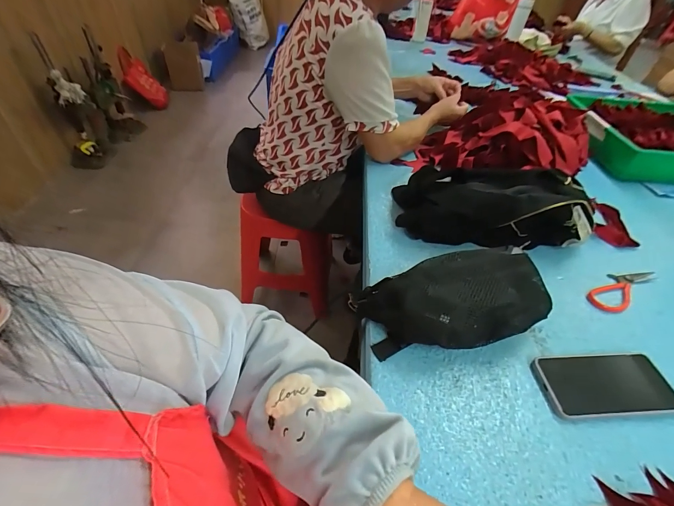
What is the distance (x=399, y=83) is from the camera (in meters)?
0.914

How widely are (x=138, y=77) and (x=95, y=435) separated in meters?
2.353

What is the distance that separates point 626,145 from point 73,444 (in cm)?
106.2

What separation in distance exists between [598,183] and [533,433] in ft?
2.198

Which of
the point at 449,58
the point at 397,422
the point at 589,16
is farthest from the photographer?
the point at 589,16

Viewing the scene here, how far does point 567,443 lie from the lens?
370 mm

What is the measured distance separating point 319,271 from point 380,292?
2.162ft

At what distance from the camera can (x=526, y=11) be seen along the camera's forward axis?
1.333 metres

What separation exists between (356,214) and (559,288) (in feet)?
1.504

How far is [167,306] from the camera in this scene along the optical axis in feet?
0.851

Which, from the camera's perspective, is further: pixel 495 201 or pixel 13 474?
pixel 495 201

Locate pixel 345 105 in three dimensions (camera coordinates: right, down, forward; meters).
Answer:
(0.017, -0.298, 0.657)

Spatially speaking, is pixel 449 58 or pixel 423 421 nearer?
pixel 423 421

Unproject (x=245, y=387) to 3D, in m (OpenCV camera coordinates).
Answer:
(-0.082, 0.120, 0.290)

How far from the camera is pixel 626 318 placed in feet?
1.629

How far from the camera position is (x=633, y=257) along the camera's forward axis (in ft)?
1.934

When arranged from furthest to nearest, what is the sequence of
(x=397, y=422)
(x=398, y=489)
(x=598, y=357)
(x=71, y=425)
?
(x=598, y=357), (x=397, y=422), (x=398, y=489), (x=71, y=425)

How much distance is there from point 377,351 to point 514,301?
184 mm

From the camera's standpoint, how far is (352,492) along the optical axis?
0.689 feet

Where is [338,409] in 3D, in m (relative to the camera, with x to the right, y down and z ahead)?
(0.001, 0.121, 0.252)

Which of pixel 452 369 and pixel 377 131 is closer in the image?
pixel 452 369

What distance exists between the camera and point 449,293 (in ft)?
1.351

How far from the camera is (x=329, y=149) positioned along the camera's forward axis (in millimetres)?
790
